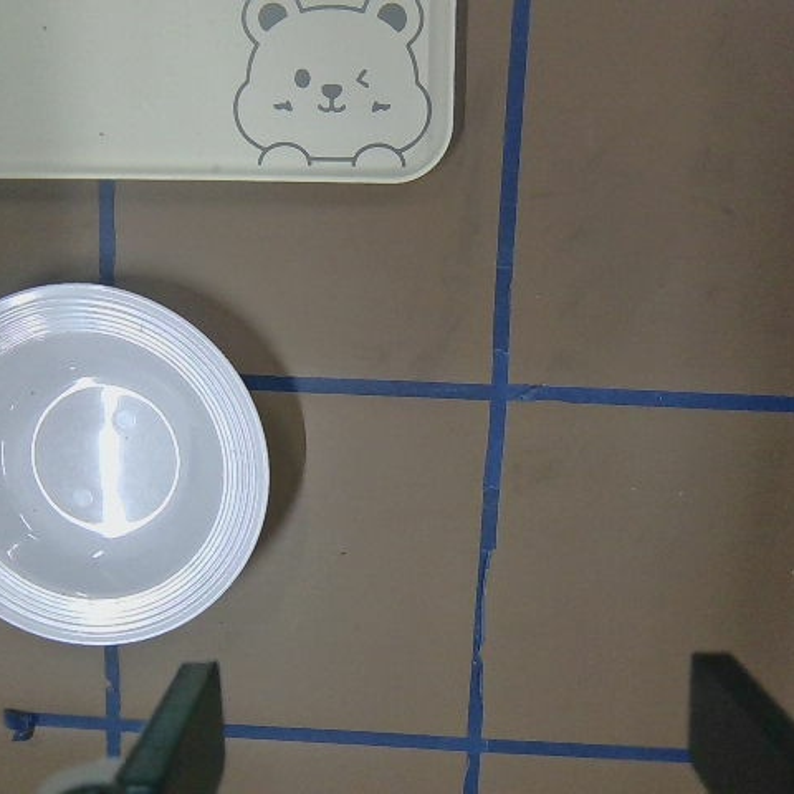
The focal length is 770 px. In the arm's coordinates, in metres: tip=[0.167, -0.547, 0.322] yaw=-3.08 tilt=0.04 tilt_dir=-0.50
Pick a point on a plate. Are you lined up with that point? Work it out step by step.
Plate: at (86, 459)
Going straight down, the gripper lands at: (432, 442)
Gap right in the picture ≈ -0.220 m
Gap up in the picture ≈ -0.006 m
Picture right, in the arm's axes = (cos(yaw), sin(yaw)) = (cos(-3.08), sin(-3.08)) = (-0.998, -0.062)
Picture up, in the arm's axes = (-sin(yaw), cos(yaw)) = (0.062, -0.998)
Move = gap right × picture right + gap up × picture up = -0.220 × (-0.998, -0.062) + (-0.006) × (0.062, -0.998) = (0.219, 0.020) m
Target = tip + move = (0.167, -0.547) + (0.219, 0.020) = (0.386, -0.527) m
Length of the move = √(0.219² + 0.020²) = 0.220 m
Lined up (within 0.02 m)? 0.220 ≥ 0.02, so no
